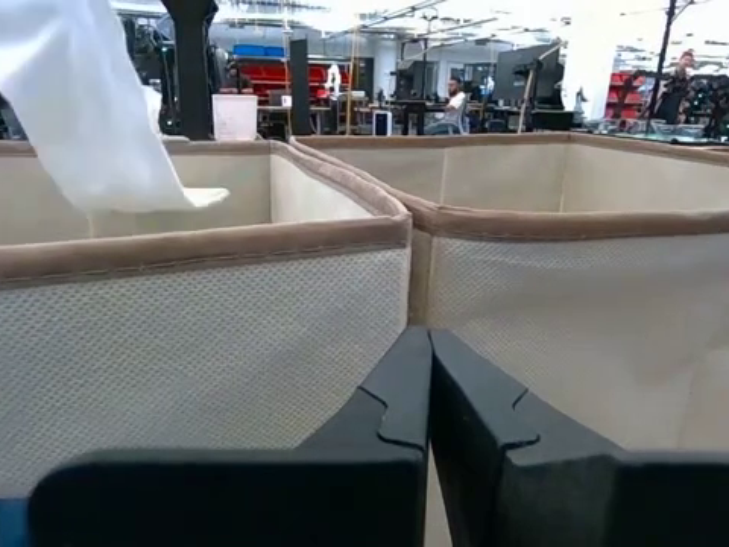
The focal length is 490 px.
What's the distance from my viewpoint to pixel <255, 82>, in mm? A rough figure will do. Reply in plain English.
That's 4137 millimeters.
For this image, determine the depth of pixel <137, 500>. I need it in mm. A rough figure will do. Reply in plain English.
The camera is 33 millimeters from pixel <137, 500>.
What's the spatial distance between pixel <196, 37> and pixel <559, 371>, in mm? A rough figure will do. Reply in plain English.
About 791 millimeters, straight-line.
How far is pixel <559, 371> from where the picture was taken, in mm? A rough figure will do. Reply in plain English.
183 millimeters.
I want to know how far pixel <327, 87> is from the camera. I need it in mm. A rough figure will do. Reply in plain English.
Somewhere near 4411 millimeters.
depth of pixel <196, 37>
I need it in mm. A rough figure will do. Reply in plain English.
Roughly 772 millimeters.
